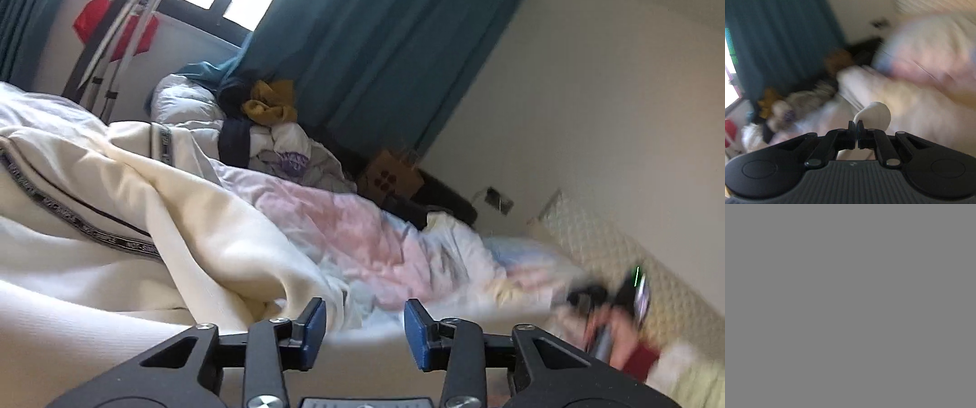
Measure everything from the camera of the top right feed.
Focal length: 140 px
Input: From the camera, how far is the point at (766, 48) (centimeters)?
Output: 118.7
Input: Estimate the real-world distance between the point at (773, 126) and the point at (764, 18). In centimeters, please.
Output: 118.0
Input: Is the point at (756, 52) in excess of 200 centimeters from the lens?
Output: nope
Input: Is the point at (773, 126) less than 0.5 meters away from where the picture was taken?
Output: nope
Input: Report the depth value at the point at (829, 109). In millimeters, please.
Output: 539
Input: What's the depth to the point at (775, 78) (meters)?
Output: 1.309
